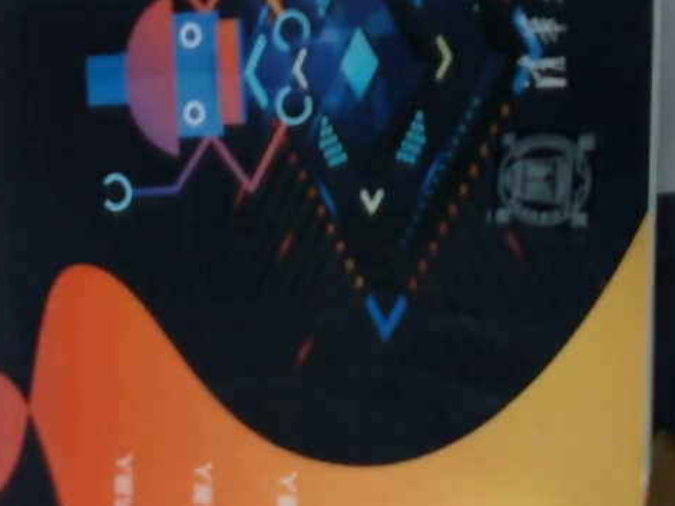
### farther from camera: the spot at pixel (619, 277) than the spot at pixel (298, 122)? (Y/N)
N

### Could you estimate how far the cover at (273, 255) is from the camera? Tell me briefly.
Its depth is about 151mm.

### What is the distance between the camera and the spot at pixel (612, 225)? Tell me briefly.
Its depth is about 127mm.

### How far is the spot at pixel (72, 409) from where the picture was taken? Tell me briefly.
About 167mm from the camera.

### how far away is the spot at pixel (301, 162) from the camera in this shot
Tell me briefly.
Around 148mm.

